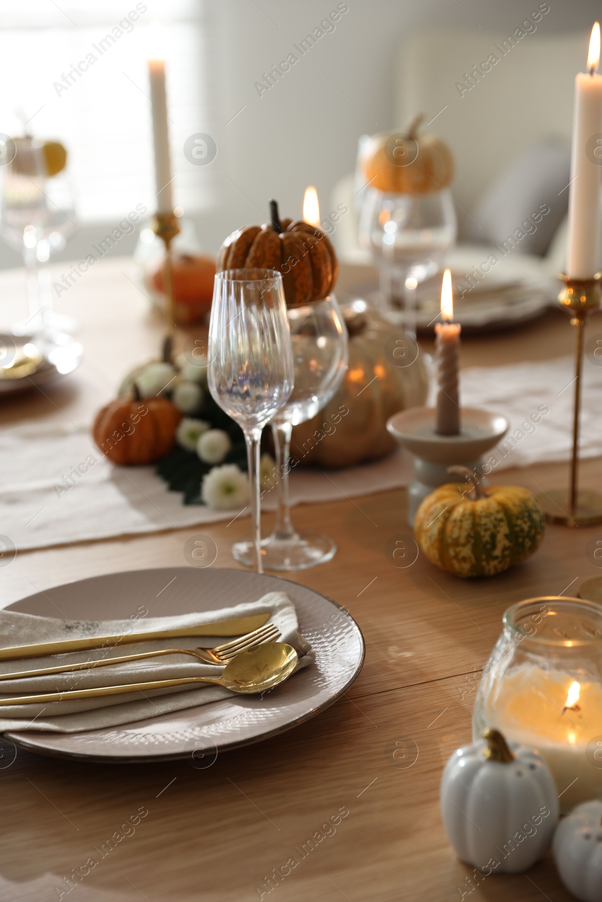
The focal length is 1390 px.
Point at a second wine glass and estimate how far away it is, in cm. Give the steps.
Position in the image: (251, 363)
Edge pixels: (248, 269), (259, 572)
Apparent size = √((259 - 248)² + (572 - 269)²) = 303 px
True size ≈ 23.9 cm
Distance = focal length × true size / apparent size = 1390 × 23.9 / 303 = 109.6 cm
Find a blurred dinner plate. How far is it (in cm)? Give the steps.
Position in the image: (476, 305)
Edge pixels: (374, 305), (552, 301)
Apparent size = √((552 - 374)² + (305 - 301)²) = 178 px
True size ≈ 22.8 cm
Distance = focal length × true size / apparent size = 1390 × 22.8 / 178 = 178.0 cm
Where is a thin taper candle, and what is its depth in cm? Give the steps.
Position in the image: (448, 365)
Edge pixels: (448, 270), (448, 434)
Apparent size = 434 - 270 = 164 px
True size ≈ 14.5 cm
Distance = focal length × true size / apparent size = 1390 × 14.5 / 164 = 122.9 cm
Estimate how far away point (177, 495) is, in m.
1.346
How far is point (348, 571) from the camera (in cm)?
120.4
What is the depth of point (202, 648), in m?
1.054
